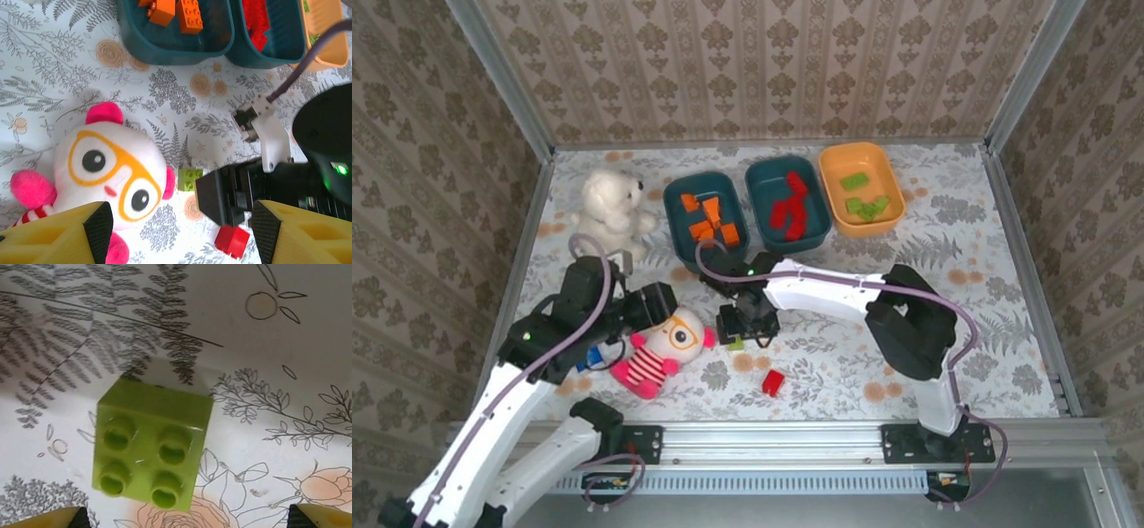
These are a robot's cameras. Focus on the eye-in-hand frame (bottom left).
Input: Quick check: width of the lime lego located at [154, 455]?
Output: Around 3.1 centimeters
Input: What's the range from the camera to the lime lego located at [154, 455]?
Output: Around 10.4 centimeters
